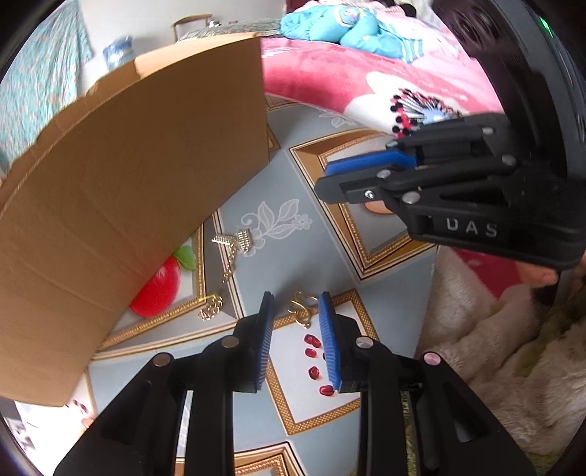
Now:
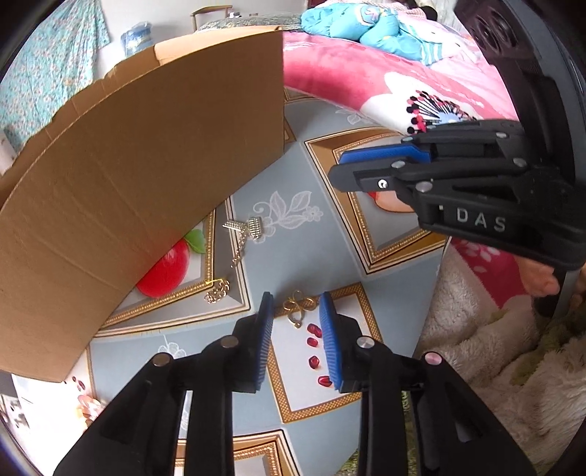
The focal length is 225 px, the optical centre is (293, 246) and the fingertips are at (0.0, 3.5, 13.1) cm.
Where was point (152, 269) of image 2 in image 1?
[144, 289]
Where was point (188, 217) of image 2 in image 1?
[175, 234]
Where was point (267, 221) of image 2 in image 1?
[256, 233]
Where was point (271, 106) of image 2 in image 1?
[254, 114]
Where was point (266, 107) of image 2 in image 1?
[247, 116]
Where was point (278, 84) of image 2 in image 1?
[259, 92]
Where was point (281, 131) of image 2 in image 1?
[265, 139]
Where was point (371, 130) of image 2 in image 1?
[356, 132]
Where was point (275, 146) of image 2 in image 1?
[260, 155]
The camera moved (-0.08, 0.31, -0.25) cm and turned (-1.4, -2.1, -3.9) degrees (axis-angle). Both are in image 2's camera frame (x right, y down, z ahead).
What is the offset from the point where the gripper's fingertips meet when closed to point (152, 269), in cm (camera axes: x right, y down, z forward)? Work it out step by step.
Match in image 1: (144, 289)
Lens distortion: too large to triangulate
Depth ≈ 13.7 cm
Right of the camera ≈ -10.0 cm
Down from the camera ≈ 1.6 cm
From the fingertips = (right, down, depth) - fingertips = (-10.0, 1.6, 13.7) - (0.0, 3.5, 13.1) = (-10.0, -1.9, 0.6) cm
Between the fingers? no
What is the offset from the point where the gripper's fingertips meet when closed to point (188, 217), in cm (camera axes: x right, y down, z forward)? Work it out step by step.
Match in image 1: (175, 234)
Lens distortion: too large to triangulate
Depth ≈ 14.0 cm
Right of the camera ≈ -7.2 cm
Down from the camera ≈ -2.0 cm
From the fingertips = (right, down, depth) - fingertips = (-7.2, -2.0, 14.0) - (0.0, 3.5, 13.1) = (-7.2, -5.5, 0.9) cm
Between the fingers? no
